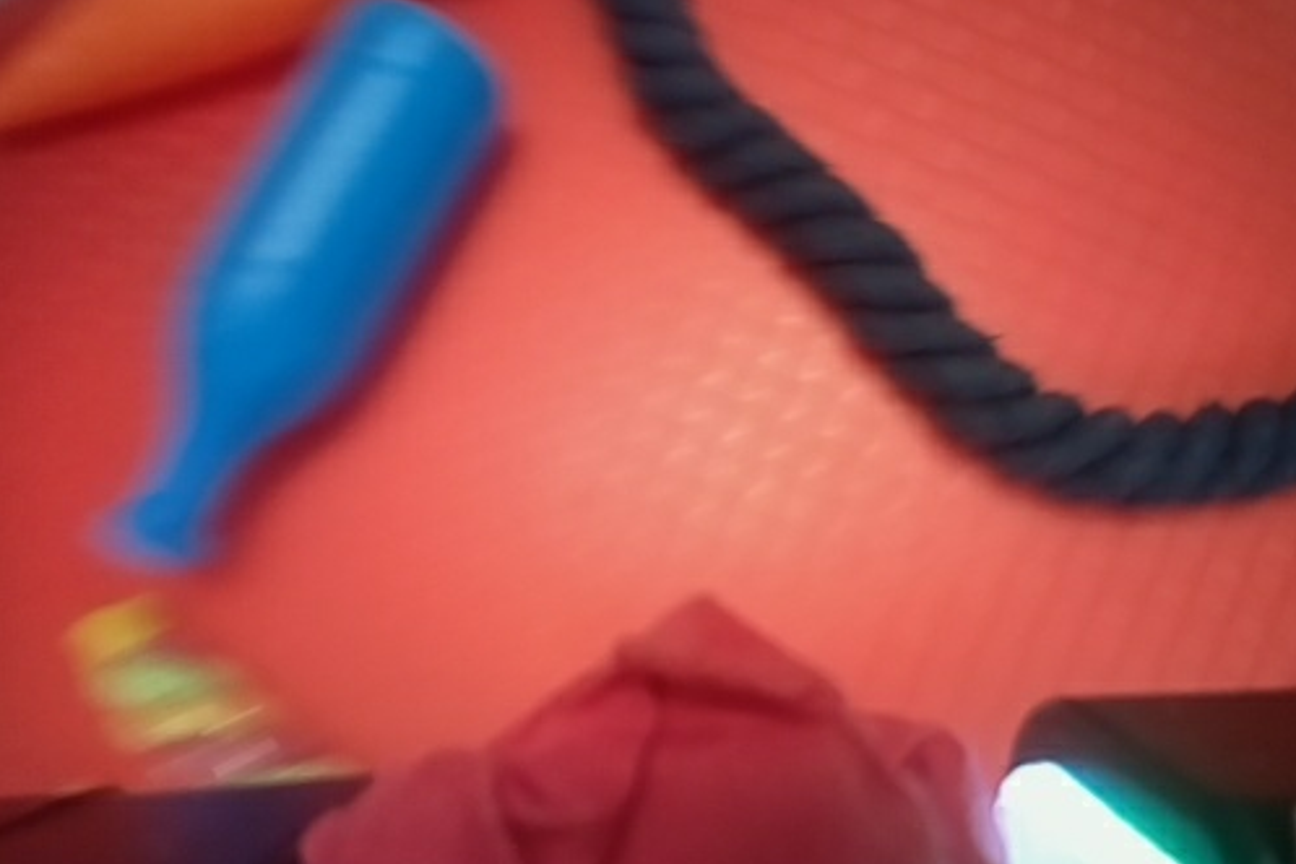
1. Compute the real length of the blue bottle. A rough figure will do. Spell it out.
Eleven centimetres.
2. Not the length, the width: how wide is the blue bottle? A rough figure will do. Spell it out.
Three centimetres.
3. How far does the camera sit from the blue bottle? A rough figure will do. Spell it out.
Fifteen centimetres.
